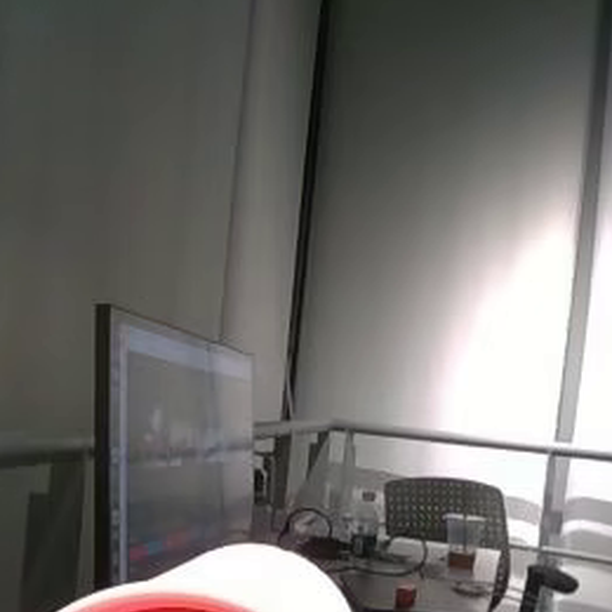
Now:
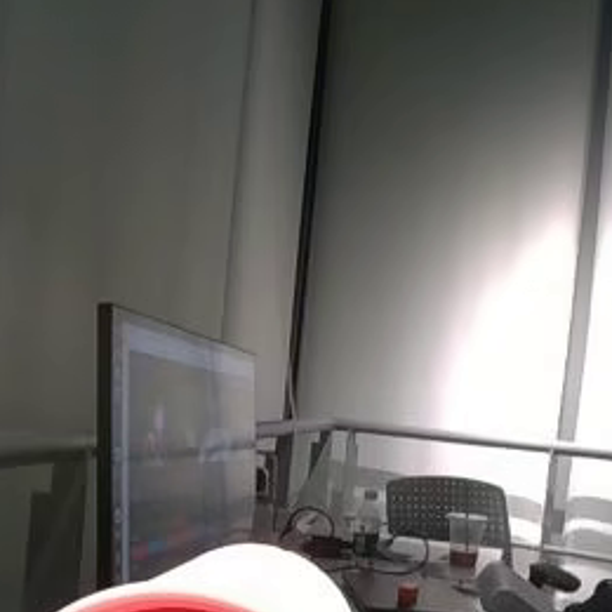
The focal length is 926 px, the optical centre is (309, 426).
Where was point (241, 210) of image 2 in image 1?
[239, 212]
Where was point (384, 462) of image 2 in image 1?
[382, 463]
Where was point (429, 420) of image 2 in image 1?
[428, 421]
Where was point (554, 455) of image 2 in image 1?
[552, 456]
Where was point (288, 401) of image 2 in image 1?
[286, 402]
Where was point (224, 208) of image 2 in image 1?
[223, 209]
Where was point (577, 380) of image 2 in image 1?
[575, 381]
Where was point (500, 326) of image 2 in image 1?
[498, 327]
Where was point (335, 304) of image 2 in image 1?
[333, 306]
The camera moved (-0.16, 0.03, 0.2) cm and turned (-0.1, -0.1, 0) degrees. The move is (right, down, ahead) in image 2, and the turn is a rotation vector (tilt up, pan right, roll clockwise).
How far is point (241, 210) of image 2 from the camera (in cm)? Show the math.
Match in image 1: (239, 212)
Lens distortion: small
Without the rotation = (239, 212) rotated by (0.1, 0.1, 0) degrees = (241, 210)
Shift in x = 241 - 241 = 0 px, too small to triangulate
Estimated depth ≈ 245.0 cm
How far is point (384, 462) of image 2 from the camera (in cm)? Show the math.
Match in image 1: (382, 463)
Lens distortion: small
Without the rotation = (382, 463) rotated by (0.1, 0.1, 0) degrees = (384, 461)
Shift in y = 461 - 462 = -1 px, too small to triangulate
Estimated depth ≈ 303.1 cm
